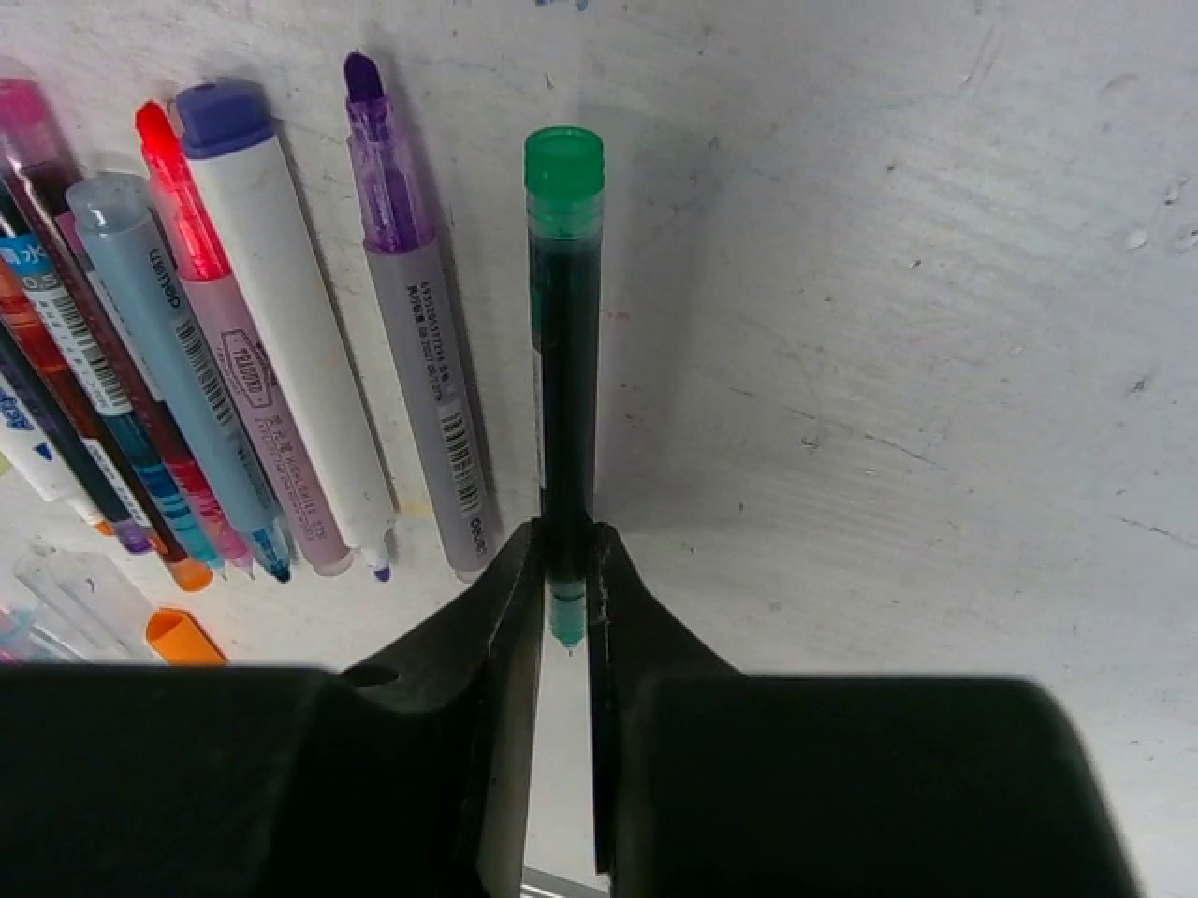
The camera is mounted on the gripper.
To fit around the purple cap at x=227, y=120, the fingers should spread 1.1 cm.
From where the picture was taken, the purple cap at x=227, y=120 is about 10.2 cm away.
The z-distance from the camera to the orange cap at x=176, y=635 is 22.8 cm.
